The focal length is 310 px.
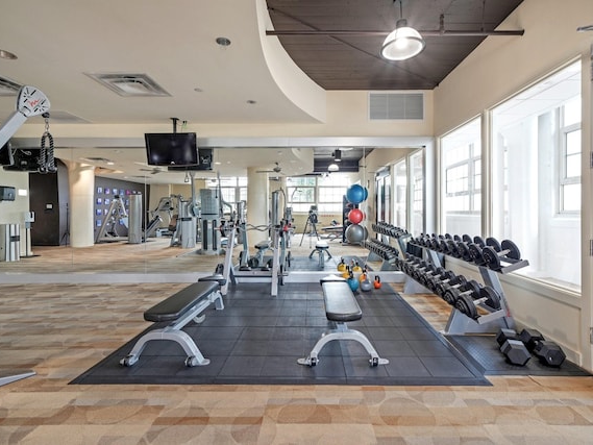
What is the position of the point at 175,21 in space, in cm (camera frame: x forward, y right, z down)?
(245, -93, -155)

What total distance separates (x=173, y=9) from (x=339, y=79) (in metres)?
2.76

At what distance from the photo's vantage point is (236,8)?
91.0 inches

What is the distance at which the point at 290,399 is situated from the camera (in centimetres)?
194

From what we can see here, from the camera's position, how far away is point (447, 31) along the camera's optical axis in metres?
2.92

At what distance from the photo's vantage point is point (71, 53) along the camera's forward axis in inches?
117

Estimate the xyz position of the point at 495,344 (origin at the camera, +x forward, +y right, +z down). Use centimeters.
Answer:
(264, 174, 106)

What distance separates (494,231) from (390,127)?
2.31 m

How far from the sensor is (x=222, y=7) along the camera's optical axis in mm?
2303

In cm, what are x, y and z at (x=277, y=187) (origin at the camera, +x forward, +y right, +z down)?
(574, -33, -65)

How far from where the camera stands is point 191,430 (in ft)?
5.52

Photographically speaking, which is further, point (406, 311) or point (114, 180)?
point (114, 180)

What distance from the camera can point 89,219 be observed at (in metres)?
6.92

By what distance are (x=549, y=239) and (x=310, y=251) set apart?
13.5 ft

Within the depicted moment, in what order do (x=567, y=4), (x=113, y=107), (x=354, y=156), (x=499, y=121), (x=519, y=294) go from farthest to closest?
(x=354, y=156), (x=113, y=107), (x=499, y=121), (x=519, y=294), (x=567, y=4)

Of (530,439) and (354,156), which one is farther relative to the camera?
(354,156)

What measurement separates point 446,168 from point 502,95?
1842 mm

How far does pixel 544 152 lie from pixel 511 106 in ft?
3.28

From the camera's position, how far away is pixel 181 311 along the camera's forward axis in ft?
7.55

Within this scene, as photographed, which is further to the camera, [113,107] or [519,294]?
[113,107]

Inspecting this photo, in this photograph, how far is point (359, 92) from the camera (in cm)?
491

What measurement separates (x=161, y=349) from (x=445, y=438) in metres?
2.21

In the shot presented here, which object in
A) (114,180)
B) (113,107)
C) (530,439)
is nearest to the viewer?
(530,439)
